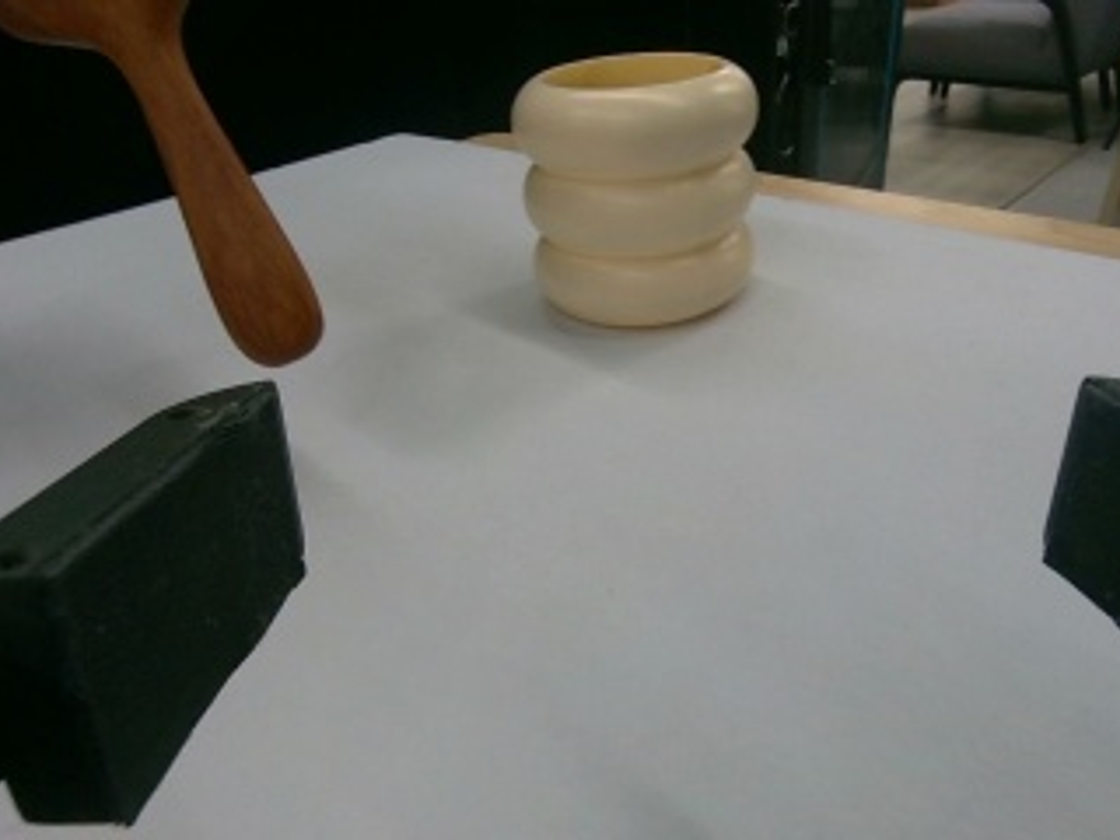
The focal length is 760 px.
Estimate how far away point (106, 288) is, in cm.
42.3
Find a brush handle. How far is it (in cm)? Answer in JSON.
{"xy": [215, 194], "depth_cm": 22.7}
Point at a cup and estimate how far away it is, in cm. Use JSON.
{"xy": [638, 194], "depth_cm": 30.2}
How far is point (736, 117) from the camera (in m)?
0.300
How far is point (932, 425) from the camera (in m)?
0.263
